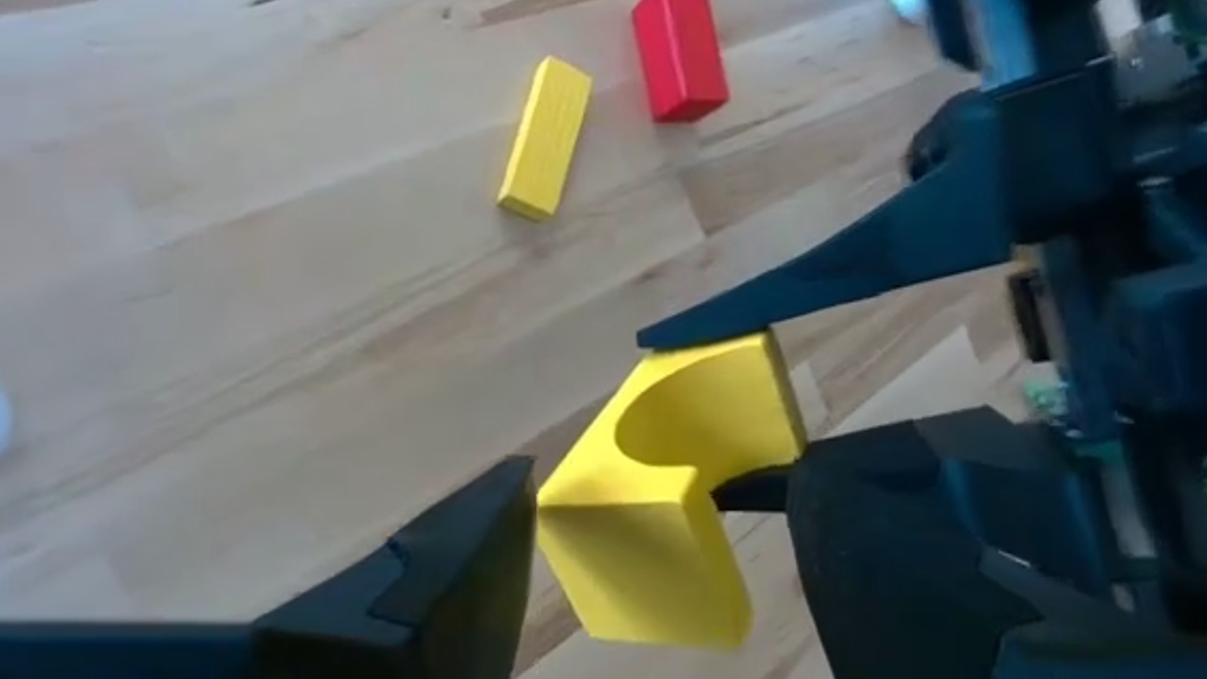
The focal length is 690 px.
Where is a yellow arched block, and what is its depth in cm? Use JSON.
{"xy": [667, 494], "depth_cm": 10.9}
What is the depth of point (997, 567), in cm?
7.1
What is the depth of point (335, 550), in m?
0.274
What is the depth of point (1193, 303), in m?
0.108
